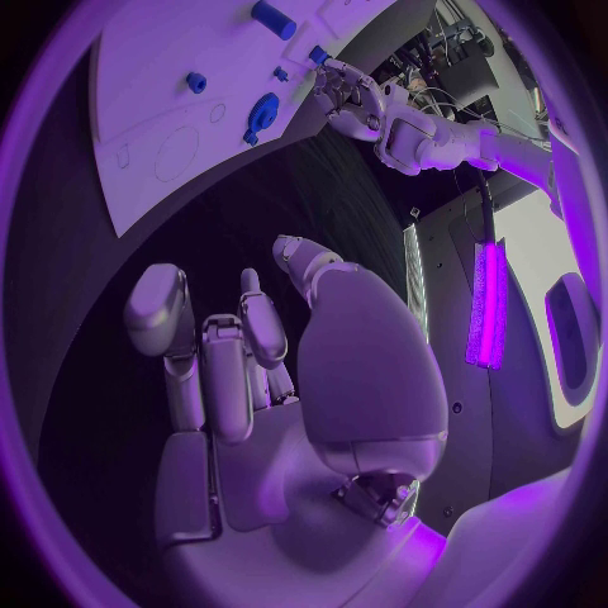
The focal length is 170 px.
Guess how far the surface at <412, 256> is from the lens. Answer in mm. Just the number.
2715
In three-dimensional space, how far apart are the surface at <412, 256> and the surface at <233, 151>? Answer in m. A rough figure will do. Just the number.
3.35
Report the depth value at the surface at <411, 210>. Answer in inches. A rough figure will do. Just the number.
113
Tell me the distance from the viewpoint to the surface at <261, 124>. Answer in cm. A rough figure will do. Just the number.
22
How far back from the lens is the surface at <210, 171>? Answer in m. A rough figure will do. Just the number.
0.26
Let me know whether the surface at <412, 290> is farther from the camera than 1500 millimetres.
yep
